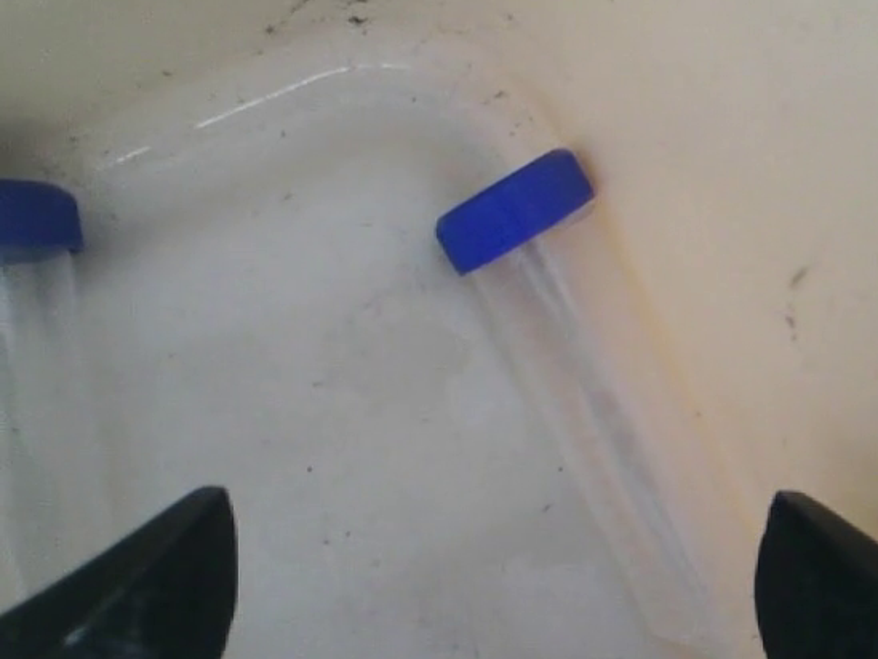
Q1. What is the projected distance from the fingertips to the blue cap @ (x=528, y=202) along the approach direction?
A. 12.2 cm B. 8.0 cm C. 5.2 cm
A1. C

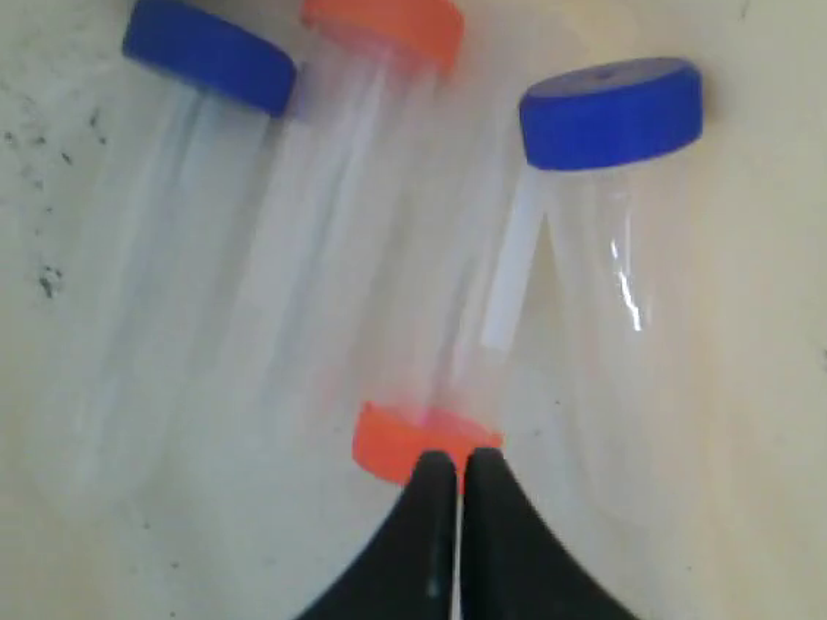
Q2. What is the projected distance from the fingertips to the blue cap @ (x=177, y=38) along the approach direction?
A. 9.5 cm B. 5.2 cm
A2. B

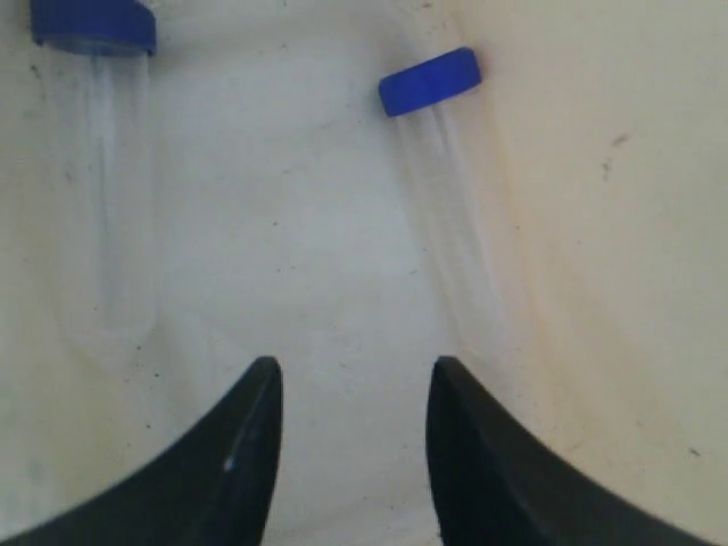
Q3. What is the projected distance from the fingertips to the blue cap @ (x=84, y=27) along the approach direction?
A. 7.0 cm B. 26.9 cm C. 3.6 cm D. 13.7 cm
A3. A

